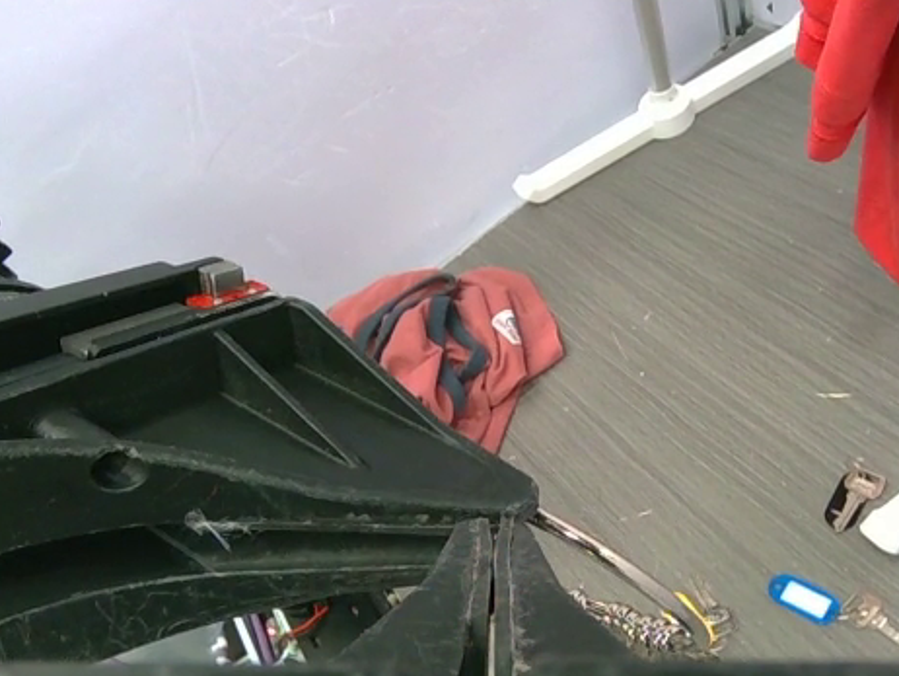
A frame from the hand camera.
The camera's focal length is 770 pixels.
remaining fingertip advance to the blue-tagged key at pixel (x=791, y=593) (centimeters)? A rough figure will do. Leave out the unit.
18
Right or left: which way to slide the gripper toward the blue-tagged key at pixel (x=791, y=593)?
right
